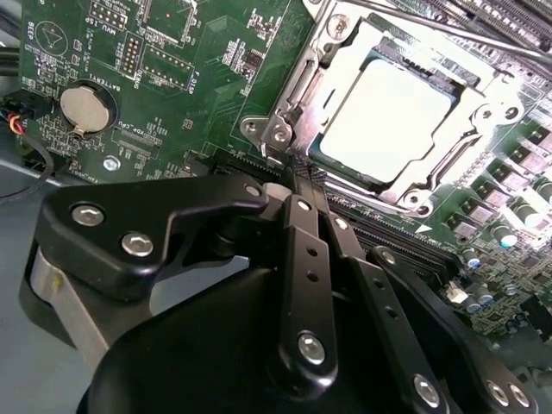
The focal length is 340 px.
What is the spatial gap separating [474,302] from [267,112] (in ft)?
0.528

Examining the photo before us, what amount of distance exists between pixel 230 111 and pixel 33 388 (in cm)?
24.6

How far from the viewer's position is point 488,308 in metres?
0.209

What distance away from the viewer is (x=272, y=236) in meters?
0.112

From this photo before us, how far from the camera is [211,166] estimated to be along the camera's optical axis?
0.471 ft

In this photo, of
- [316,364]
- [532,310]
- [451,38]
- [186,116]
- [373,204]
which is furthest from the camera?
[532,310]

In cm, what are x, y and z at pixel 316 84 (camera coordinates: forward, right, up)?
(13.1, 1.6, 4.7)

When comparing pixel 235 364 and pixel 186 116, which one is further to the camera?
pixel 186 116

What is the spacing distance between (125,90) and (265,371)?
0.128m

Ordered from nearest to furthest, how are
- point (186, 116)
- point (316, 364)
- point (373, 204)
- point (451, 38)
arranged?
point (316, 364), point (451, 38), point (186, 116), point (373, 204)

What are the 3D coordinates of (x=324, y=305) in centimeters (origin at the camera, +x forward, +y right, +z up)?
(7.4, 1.1, -2.2)

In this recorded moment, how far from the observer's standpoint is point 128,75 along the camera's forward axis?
13.9 centimetres

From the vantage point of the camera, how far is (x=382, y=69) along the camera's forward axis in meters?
0.126

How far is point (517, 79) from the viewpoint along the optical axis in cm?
13.3

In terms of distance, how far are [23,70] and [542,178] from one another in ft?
0.765

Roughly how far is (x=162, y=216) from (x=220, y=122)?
0.077 m

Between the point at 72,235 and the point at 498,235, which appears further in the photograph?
the point at 498,235

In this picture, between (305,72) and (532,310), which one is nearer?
(305,72)

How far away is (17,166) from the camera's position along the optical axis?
156mm

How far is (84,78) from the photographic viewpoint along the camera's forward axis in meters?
0.141

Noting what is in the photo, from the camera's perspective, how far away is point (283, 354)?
2.37 inches

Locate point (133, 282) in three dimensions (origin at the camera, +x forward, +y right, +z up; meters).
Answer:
(0.067, -0.028, -0.015)

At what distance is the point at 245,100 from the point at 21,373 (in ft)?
0.827
